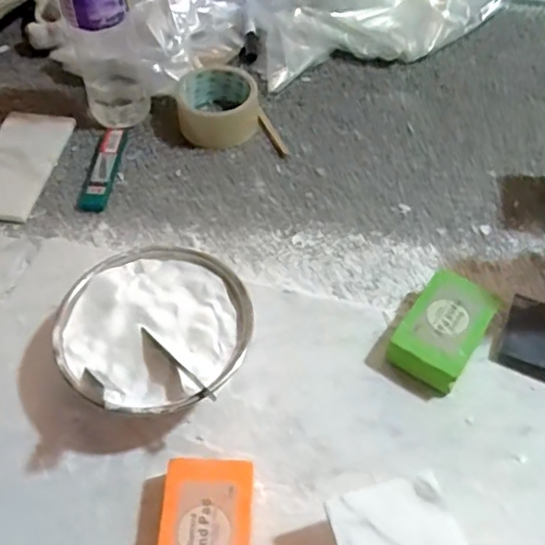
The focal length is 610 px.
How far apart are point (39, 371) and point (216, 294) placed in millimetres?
152

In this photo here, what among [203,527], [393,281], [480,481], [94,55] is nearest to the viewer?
[203,527]

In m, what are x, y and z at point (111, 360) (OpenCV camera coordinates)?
(-0.121, 0.066, 0.459)

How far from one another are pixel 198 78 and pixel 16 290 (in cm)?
30.6

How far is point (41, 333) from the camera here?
505mm

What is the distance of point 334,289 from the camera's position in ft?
1.82

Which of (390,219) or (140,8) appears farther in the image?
(140,8)

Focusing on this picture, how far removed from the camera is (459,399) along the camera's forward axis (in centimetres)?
48.3

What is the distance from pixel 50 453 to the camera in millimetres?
454

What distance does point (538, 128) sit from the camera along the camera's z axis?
693 millimetres

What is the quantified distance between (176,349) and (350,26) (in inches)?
19.68

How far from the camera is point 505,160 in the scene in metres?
0.66

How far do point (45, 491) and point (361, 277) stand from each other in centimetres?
31.4

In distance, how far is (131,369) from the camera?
0.46 m

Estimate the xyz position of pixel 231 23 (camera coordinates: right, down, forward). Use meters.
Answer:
(-0.054, -0.324, 0.794)

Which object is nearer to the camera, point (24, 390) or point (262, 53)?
point (24, 390)

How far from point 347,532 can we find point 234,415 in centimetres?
13.3

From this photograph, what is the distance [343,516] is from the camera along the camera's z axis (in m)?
0.38

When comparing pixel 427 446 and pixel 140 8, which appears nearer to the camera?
pixel 427 446

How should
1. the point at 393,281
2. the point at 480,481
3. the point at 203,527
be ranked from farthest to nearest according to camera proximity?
the point at 393,281
the point at 480,481
the point at 203,527

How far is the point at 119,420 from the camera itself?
47.0 cm

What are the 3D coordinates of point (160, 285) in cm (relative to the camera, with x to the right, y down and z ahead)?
(-9.1, 1.0, 49.4)

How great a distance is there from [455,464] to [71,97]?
1.892 feet
